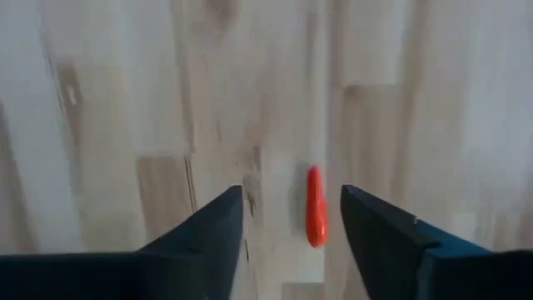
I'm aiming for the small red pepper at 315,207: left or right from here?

right

